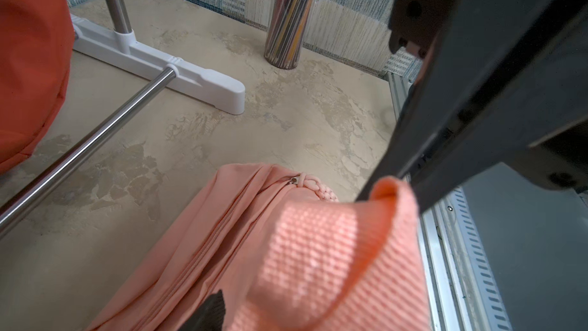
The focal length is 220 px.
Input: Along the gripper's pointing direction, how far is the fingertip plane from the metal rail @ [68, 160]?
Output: 0.150 m
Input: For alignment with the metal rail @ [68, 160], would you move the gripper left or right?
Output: Left
